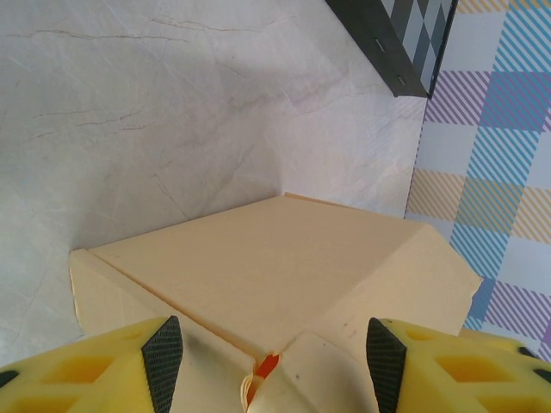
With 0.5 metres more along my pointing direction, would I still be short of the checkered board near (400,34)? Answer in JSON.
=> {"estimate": false}
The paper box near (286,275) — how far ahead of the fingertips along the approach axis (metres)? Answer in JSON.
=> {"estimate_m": 0.04}
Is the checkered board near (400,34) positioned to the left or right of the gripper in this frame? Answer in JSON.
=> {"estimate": "right"}
